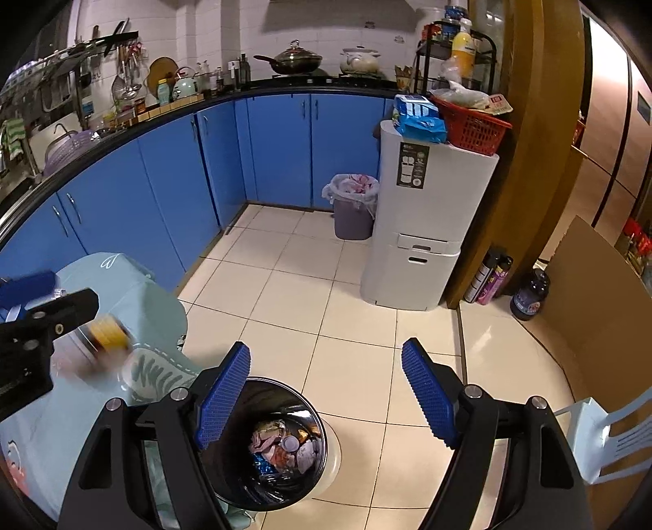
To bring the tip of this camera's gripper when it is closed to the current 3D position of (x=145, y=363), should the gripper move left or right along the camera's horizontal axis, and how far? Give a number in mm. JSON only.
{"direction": "left", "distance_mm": 233}

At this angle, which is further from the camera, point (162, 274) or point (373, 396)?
point (162, 274)

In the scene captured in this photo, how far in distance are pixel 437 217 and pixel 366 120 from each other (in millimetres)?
728

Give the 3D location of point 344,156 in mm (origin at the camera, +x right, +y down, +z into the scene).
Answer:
(99, -660, 1259)

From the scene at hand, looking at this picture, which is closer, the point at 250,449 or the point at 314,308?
the point at 250,449

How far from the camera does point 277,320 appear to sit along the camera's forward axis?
1003 mm

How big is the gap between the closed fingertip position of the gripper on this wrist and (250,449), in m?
0.516

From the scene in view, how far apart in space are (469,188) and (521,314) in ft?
2.397

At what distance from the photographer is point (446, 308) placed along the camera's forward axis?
3.455 feet

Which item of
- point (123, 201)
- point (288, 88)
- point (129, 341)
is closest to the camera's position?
point (129, 341)

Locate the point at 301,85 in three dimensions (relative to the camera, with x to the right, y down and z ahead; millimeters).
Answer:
(-132, -1043, 1065)

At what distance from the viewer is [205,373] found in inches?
3.41

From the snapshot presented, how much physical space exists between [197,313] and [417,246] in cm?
94.6

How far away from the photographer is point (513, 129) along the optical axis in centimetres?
48.6

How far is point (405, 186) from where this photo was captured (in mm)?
670

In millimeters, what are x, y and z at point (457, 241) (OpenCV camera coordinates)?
(456, -124, 776)

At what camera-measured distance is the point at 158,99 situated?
1011mm

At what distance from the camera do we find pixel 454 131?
50.5cm

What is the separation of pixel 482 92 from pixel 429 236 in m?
0.503

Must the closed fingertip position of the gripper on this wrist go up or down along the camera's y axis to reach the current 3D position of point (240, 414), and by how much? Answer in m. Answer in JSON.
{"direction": "down", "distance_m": 0.268}

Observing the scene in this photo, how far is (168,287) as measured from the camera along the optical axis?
99.7 cm

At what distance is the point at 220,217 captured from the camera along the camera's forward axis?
131.9cm

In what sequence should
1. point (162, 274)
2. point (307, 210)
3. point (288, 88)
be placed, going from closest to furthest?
point (162, 274)
point (288, 88)
point (307, 210)

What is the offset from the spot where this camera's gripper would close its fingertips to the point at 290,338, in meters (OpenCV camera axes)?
(-0.137, 0.203, 0.815)

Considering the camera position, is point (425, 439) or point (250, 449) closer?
point (250, 449)

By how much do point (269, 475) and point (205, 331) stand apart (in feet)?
2.241

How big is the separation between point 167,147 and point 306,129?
73.1 centimetres
